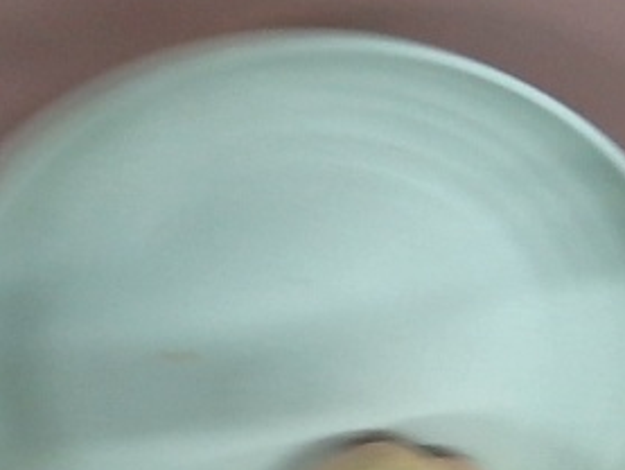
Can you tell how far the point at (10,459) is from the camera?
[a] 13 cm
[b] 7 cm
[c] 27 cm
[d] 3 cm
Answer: [c] 27 cm
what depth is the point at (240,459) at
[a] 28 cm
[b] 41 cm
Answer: [a] 28 cm
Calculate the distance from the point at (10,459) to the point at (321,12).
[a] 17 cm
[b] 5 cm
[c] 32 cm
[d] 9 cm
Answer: [a] 17 cm
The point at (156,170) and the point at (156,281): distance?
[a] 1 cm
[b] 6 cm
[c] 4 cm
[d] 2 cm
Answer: [c] 4 cm
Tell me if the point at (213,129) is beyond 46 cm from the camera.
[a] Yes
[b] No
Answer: [b] No
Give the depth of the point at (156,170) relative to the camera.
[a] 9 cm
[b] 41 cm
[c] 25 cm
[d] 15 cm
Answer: [c] 25 cm
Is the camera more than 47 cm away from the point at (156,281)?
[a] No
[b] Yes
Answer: [a] No
